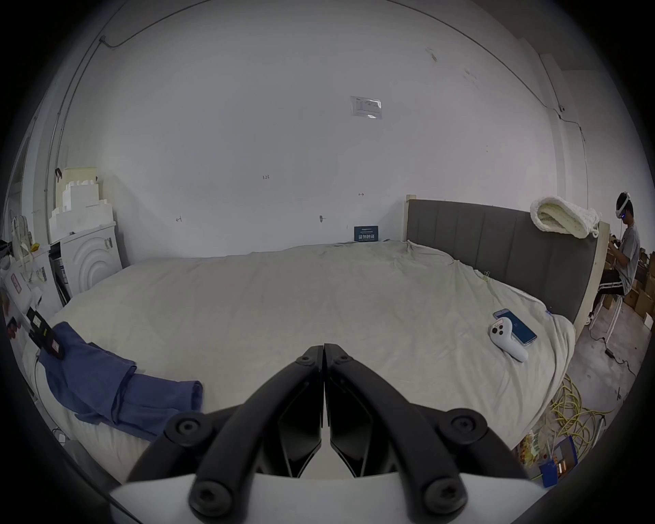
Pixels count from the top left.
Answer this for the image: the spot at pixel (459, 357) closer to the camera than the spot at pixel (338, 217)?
yes

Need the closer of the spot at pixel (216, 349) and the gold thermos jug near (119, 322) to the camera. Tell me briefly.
I can't see the gold thermos jug here.

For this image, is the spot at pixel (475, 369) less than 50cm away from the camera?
yes

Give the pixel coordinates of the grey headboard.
(496, 241)

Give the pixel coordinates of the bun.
I don't see a bun.

